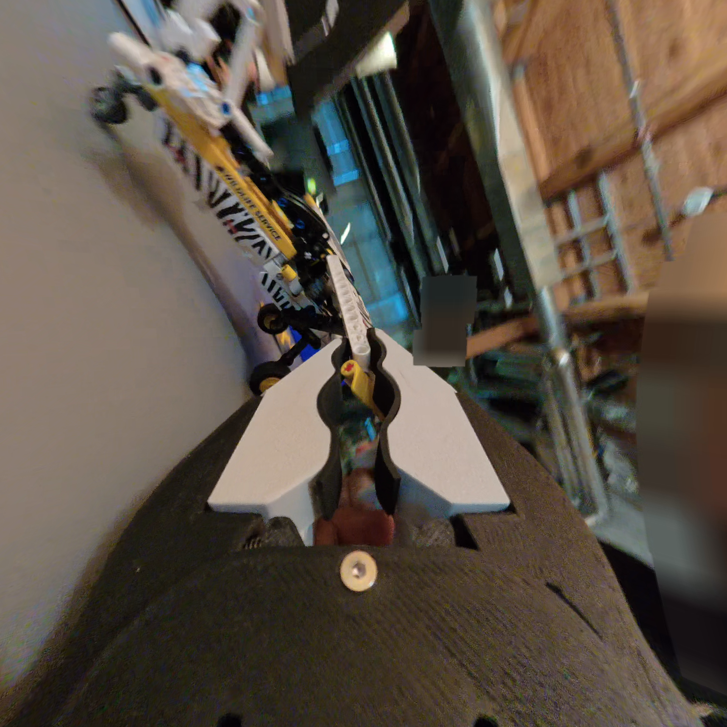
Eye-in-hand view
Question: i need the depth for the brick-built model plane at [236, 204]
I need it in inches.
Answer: Roughly 6.7 in.

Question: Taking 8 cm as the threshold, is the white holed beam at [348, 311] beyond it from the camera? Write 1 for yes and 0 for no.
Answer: 1

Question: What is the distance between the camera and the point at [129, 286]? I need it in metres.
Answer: Roughly 0.125 m.

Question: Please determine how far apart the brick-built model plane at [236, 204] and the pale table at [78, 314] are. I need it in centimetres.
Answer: Roughly 10.8 cm.

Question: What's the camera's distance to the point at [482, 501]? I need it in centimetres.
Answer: Roughly 6.5 cm.

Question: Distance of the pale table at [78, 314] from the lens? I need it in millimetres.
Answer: Roughly 94 mm.

